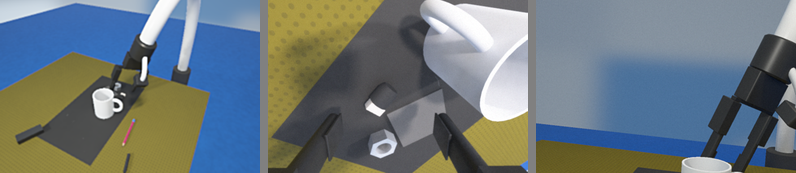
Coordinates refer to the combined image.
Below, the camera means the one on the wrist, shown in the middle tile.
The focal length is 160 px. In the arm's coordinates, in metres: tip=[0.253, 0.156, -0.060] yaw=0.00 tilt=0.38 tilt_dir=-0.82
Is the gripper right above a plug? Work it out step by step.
Plug: at (381, 99)
Spot straight below the gripper: (381, 105)
Offset right in the image ≈ 0.000 m
Offset up in the image ≈ 0.008 m
Image right, in the arm's axes = (cos(yaw), sin(yaw)) = (cos(0.00), sin(0.00)) = (1.000, 0.000)
Image up, in the arm's axes = (-sin(yaw), cos(yaw)) = (0.000, 1.000)
Move = offset right × image right + offset up × image up = 0.000 × (1.000, 0.000) + 0.008 × (0.000, 1.000) = (0.000, 0.008) m
Target = tip + move = (0.253, 0.156) + (0.000, 0.008) = (0.253, 0.164) m
Distance to move = √(0.000² + 0.008²) = 0.008 m
Lined up (within 0.02 m)? 0.008 < 0.02, so yes
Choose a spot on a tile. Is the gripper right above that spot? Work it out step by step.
Tile: at (417, 117)
Spot straight below the gripper: (381, 105)
Offset right in the image ≈ 0.051 m
Offset up in the image ≈ -0.042 m
Image right, in the arm's axes = (cos(yaw), sin(yaw)) = (cos(0.00), sin(0.00)) = (1.000, 0.000)
Image up, in the arm's axes = (-sin(yaw), cos(yaw)) = (0.000, 1.000)
Move = offset right × image right + offset up × image up = 0.051 × (1.000, 0.000) + (-0.042) × (0.000, 1.000) = (0.051, -0.042) m
Target = tip + move = (0.253, 0.156) + (0.051, -0.042) = (0.304, 0.114) m
Distance to move = √(0.051² + (-0.042)²) = 0.066 m
Lined up (within 0.02 m)? 0.066 ≥ 0.02, so no
